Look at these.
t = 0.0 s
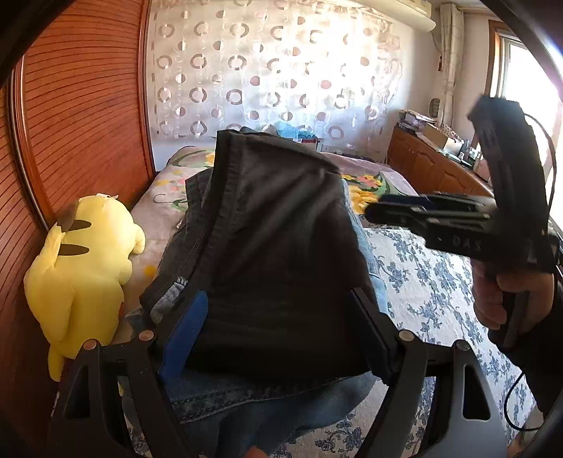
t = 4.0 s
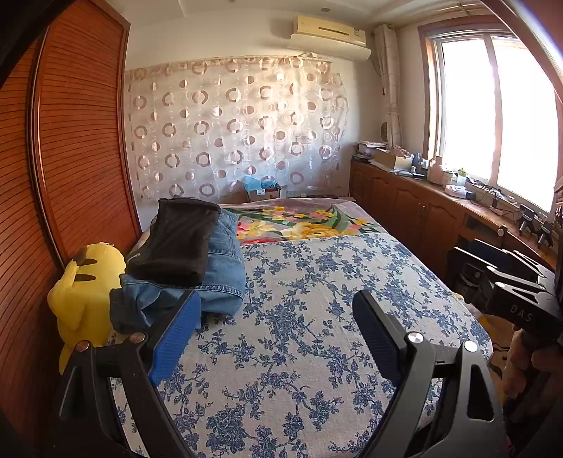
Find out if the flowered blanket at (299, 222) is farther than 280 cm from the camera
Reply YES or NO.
NO.

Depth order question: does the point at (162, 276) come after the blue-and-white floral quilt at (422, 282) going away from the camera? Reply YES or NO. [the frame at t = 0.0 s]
NO.

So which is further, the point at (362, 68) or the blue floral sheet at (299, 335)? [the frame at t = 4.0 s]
point at (362, 68)

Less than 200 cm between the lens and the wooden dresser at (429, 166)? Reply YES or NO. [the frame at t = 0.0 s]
YES.

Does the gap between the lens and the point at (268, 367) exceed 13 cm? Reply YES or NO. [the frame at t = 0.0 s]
NO.

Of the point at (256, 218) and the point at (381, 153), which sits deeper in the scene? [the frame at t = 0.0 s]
point at (381, 153)

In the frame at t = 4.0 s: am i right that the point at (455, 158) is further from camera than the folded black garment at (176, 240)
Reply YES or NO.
YES.

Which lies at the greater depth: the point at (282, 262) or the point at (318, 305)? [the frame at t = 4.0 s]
point at (282, 262)

